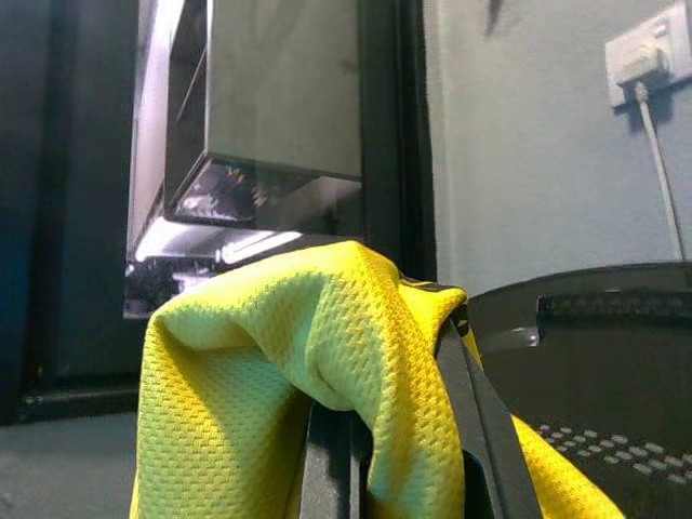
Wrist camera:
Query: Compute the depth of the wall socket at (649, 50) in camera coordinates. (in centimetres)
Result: Close to 47.7 cm.
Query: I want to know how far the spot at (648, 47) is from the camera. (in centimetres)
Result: Roughly 47.9 cm from the viewpoint.
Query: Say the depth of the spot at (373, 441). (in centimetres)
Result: Maybe 6.5 cm.
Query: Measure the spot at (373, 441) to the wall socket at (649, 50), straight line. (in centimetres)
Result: It comes to 58.4 cm.
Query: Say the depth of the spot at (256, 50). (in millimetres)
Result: It's 714 mm away.
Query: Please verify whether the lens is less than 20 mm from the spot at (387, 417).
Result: No
